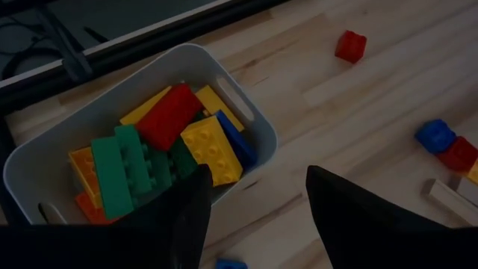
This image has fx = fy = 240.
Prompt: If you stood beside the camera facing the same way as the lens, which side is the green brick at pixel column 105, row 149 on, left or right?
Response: Left

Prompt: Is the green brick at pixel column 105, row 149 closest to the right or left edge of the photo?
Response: Left

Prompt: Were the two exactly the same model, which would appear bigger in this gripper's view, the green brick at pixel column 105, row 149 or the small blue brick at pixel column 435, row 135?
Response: The green brick

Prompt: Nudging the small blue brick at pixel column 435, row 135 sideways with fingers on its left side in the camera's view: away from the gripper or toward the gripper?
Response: Away from the gripper

